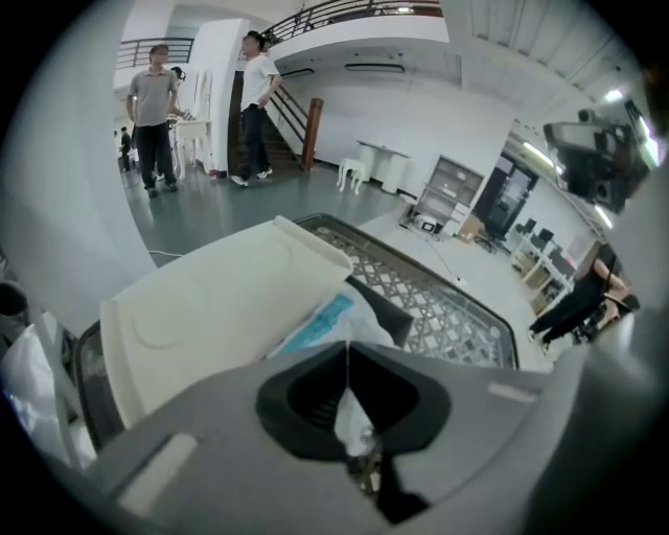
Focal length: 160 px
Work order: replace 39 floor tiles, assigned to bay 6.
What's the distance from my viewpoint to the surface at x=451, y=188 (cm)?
Approximately 223 centimetres.
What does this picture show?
A wide fisheye view from a gripper shows a dark crate with a pale lid-like panel on it, in a large white room with a staircase and several people in the background.
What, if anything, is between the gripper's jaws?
A small whitish object, hard to identify
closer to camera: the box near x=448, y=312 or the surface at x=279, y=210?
The box near x=448, y=312.
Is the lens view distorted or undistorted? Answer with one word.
Distorted
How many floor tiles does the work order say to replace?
39 floor tiles
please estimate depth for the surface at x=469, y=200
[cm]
Approximately 211 centimetres.
